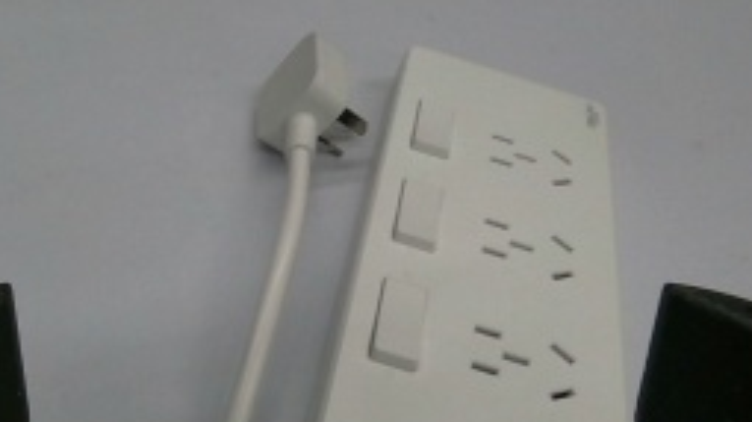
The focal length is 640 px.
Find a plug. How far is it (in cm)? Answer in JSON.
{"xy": [299, 92], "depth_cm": 22.8}
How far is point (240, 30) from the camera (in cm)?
28.9
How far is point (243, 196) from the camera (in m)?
0.24
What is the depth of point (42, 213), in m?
0.22
